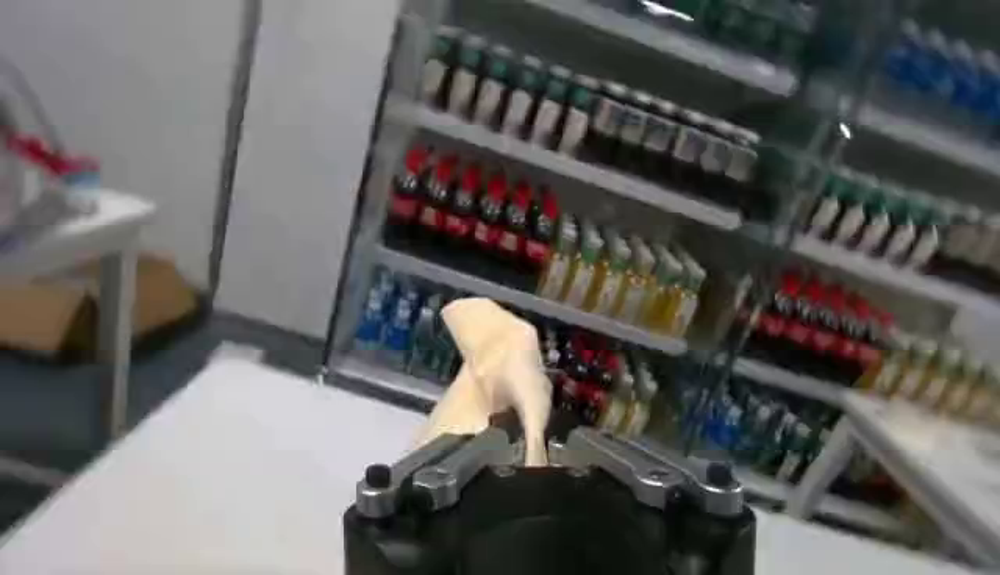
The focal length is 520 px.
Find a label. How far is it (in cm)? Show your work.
Location: (491, 92)
Opposite edges: (480, 124), (495, 79)
Size in the image = sqrt((495 - 480)^2 + (124 - 79)^2) = 47 px
True size ≈ 10.9 cm
Distance = focal length * true size / size in the image = 520 * 10.9 / 47 = 120.6 cm
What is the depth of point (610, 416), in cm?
146.5
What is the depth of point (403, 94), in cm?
120.7
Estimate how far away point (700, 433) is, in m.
1.482
